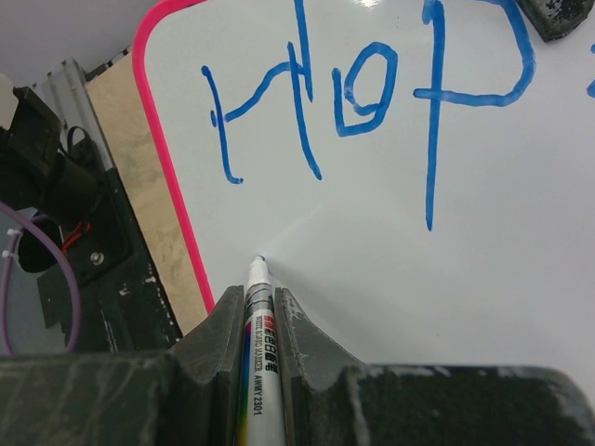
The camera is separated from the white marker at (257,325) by 113 mm.
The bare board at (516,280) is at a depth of 162 mm.
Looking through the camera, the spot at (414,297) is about 173 mm away.
